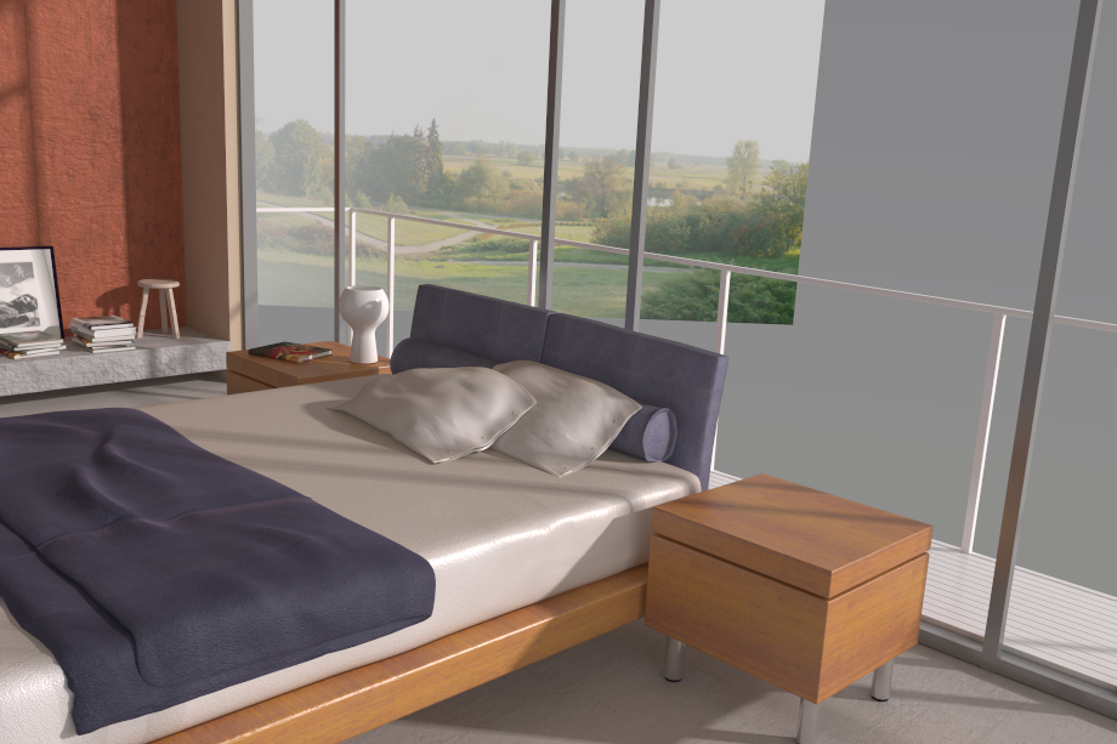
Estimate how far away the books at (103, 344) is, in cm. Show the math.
Edge pixels: (73, 341), (134, 343)
Real size: about 35.5 cm
Apparent size = sqrt((134 - 73)^2 + (343 - 341)^2) = 61 px
Focal length: about 1080 px
Distance from the camera = focal length * real size / apparent size = 1080 * 35.5 / 61 = 628.5 cm
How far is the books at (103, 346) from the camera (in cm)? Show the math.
Edge pixels: (72, 345), (135, 347)
Real size: about 37.0 cm
Apparent size = sqrt((135 - 72)^2 + (347 - 345)^2) = 63 px
Distance from the camera = focal length * real size / apparent size = 1080 * 37.0 / 63 = 634.3 cm
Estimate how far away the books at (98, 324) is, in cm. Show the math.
Edge pixels: (69, 326), (133, 325)
Real size: about 37.4 cm
Apparent size = sqrt((133 - 69)^2 + (326 - 325)^2) = 64 px
Distance from the camera = focal length * real size / apparent size = 1080 * 37.4 / 64 = 631.1 cm
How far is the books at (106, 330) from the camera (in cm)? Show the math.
Edge pixels: (70, 329), (135, 331)
Real size: about 38.0 cm
Apparent size = sqrt((135 - 70)^2 + (331 - 329)^2) = 65 px
Distance from the camera = focal length * real size / apparent size = 1080 * 38.0 / 65 = 631.4 cm
